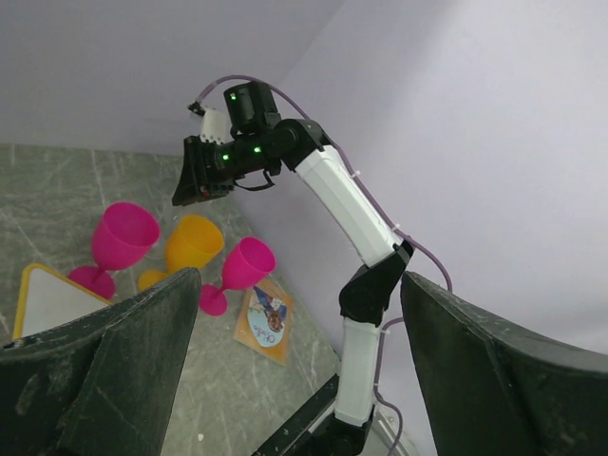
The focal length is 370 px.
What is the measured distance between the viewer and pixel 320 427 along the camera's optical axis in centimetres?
69.4

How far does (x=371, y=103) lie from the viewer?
0.863 metres

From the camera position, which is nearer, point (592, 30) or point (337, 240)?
point (592, 30)

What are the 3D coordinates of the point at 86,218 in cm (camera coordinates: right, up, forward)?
(-40.6, 2.2, 69.4)

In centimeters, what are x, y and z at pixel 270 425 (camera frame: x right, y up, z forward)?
(-6.0, -35.6, 67.6)

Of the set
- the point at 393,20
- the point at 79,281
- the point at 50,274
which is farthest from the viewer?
the point at 393,20

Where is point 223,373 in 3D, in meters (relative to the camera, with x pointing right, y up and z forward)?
(-0.145, -0.262, 0.678)

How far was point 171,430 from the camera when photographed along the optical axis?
0.555 meters

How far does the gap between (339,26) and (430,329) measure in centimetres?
92.1

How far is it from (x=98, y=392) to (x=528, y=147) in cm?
82.9

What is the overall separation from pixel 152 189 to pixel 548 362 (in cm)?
89.9

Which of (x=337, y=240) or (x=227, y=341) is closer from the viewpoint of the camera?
(x=227, y=341)

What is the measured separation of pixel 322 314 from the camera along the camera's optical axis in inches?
38.98

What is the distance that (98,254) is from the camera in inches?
20.97

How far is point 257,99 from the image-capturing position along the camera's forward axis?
543 mm

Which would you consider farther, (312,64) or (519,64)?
(312,64)

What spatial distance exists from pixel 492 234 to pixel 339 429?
1.606 feet

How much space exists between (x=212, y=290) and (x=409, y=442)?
0.609 meters

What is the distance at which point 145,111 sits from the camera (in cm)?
81.4

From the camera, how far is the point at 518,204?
740 mm

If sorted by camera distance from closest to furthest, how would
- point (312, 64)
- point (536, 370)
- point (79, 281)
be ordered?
point (536, 370) < point (79, 281) < point (312, 64)

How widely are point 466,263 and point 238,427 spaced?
0.559m

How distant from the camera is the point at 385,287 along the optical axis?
0.509 metres
